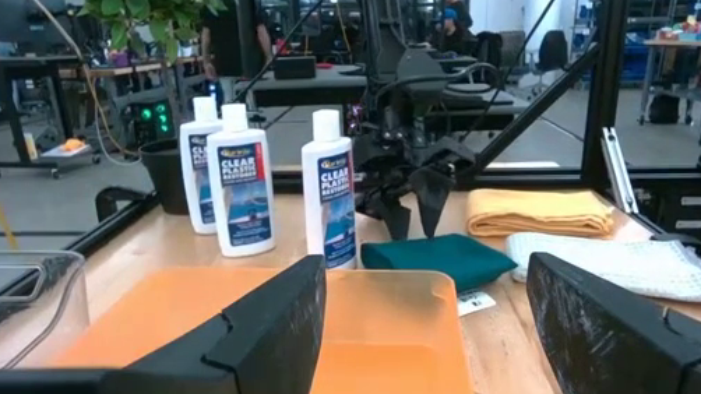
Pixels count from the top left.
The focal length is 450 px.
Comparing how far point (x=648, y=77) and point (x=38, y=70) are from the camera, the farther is point (x=648, y=77).
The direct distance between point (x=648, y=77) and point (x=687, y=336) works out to 572 centimetres.
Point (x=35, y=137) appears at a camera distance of 417 centimetres.
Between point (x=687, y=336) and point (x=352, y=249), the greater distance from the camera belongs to point (x=352, y=249).
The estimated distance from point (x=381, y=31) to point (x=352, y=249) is 33 centimetres.
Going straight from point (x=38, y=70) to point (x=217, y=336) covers 459 centimetres.
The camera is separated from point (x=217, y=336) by 7 centimetres.
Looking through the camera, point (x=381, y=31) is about 64 centimetres away.
